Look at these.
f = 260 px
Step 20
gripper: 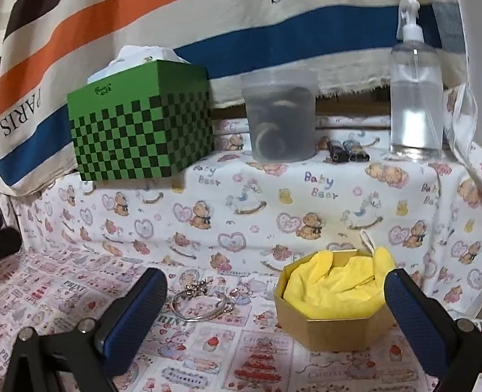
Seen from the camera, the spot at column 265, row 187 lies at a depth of 11.1 in.
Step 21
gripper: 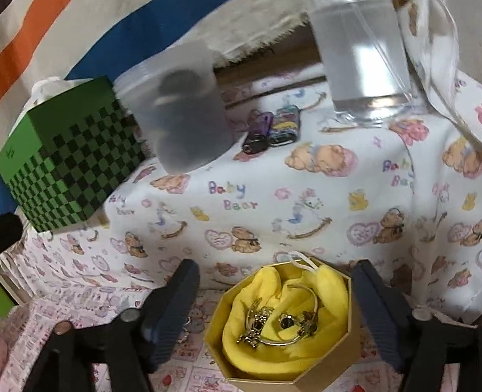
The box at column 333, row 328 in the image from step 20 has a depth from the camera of 7.0 in.
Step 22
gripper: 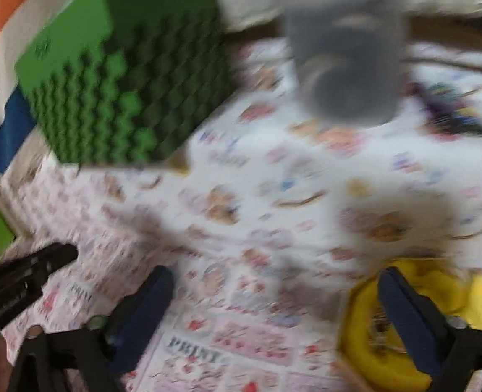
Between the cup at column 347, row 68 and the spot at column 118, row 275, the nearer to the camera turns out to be the cup at column 347, row 68.
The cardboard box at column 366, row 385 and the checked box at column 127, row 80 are 9.1 in apart.
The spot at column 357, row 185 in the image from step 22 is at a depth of 5.9 in.
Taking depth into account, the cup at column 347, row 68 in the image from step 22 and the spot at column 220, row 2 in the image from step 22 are 5.9 in apart.
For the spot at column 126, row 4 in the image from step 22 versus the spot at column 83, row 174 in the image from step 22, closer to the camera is the spot at column 126, row 4 in the image from step 22.
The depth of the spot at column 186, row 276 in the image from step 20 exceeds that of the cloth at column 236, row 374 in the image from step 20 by 5.9 in.
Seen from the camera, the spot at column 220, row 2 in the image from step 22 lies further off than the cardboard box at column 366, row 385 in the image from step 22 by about 3.2 in.
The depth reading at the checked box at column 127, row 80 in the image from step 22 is 5.1 in.
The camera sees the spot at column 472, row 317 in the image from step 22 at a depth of 4.3 in.
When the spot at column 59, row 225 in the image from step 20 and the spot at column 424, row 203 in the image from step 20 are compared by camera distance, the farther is the spot at column 59, row 225 in the image from step 20.
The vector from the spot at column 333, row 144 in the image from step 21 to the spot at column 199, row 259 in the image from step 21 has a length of 6.9 in.
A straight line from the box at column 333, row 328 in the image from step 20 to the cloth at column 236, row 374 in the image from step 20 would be 3.7 in long.
